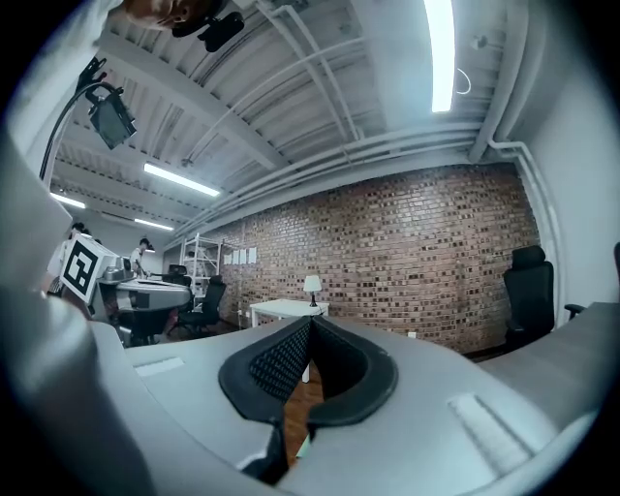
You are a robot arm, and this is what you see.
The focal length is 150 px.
In the actual world, the surface at (295, 201) is how far from the surface at (227, 198)?
=> 1.40 metres
What distance is the surface at (295, 201) from the camera at?
=> 2.39 metres
The surface at (303, 271) is less than 1.5 metres from camera, true?
=> no
